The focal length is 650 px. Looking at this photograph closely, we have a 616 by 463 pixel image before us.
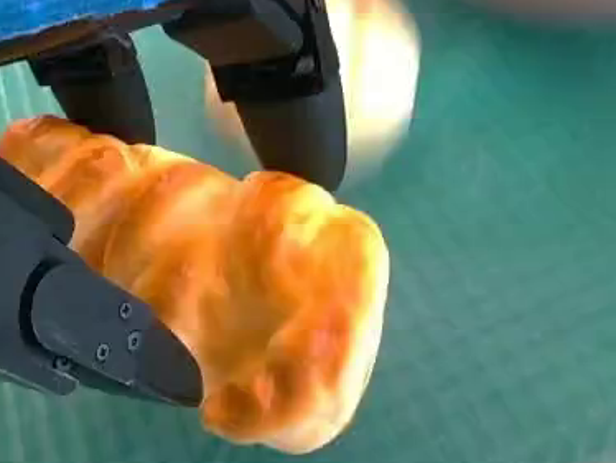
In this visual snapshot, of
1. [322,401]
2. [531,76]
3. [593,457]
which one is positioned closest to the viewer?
[322,401]

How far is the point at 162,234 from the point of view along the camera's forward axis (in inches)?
5.35

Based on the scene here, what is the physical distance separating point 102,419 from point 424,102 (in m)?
0.183

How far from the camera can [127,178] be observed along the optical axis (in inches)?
5.52

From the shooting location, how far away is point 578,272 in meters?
0.242

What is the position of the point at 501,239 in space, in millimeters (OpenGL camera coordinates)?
(70, -2, -250)

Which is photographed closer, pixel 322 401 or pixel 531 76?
pixel 322 401

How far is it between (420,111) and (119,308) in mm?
211

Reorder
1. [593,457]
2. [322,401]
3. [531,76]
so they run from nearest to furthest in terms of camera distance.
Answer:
[322,401] → [593,457] → [531,76]

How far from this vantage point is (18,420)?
0.216 meters

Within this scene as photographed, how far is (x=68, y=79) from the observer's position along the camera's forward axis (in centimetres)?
15.8

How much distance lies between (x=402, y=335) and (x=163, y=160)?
11.8cm

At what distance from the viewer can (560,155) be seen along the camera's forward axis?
269mm

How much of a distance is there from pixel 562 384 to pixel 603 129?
0.112 metres

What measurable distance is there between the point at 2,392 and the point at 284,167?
0.139 meters

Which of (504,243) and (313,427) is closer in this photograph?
(313,427)

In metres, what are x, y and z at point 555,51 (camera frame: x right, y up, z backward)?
(0.111, 0.081, -0.300)

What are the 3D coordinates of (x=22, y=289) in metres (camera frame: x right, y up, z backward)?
(-0.039, -0.008, -0.084)

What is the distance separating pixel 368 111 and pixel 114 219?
0.131m

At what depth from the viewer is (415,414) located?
0.217 meters

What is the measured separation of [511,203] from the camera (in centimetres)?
25.8

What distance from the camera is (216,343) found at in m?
0.131

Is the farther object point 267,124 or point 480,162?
point 480,162
